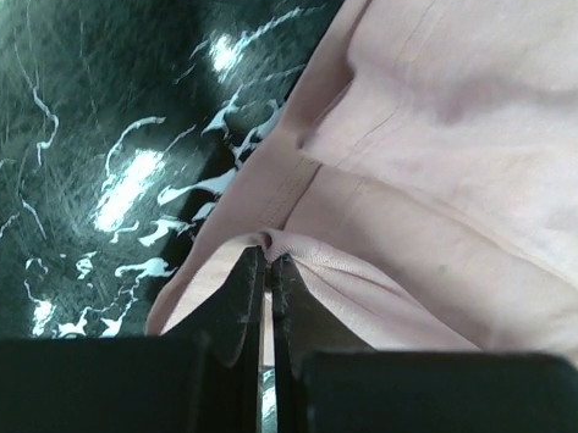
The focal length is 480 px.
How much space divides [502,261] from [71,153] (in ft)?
0.677

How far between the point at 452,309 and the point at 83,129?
0.198 metres

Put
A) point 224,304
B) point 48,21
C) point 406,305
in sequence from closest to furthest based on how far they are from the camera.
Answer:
point 224,304
point 48,21
point 406,305

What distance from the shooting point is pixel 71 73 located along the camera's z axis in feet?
0.472

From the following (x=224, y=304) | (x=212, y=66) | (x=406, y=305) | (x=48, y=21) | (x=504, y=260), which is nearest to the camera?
(x=224, y=304)

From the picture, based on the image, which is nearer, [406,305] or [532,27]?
[532,27]

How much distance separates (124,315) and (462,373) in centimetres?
19.0

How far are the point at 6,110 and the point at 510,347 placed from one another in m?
0.285

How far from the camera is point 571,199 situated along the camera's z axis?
0.760 ft

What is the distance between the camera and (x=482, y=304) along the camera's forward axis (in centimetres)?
25.9

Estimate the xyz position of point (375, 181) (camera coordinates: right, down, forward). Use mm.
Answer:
(36, -15, 198)

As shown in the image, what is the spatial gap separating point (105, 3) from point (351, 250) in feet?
0.448

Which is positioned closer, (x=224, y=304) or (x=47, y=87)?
(x=224, y=304)

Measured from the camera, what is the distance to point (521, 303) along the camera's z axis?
10.55 inches

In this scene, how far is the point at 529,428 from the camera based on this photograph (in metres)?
0.031

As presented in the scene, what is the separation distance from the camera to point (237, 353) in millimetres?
71

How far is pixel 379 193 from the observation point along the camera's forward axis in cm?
20.3

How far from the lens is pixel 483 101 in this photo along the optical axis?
7.04 inches

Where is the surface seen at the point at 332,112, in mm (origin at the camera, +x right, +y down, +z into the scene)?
(14, -34, 156)

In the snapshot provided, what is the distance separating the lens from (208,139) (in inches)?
6.62

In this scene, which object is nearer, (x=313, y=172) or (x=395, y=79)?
(x=395, y=79)

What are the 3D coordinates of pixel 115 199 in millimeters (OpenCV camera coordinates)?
(-63, -6, 171)

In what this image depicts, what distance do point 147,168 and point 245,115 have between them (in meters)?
0.040
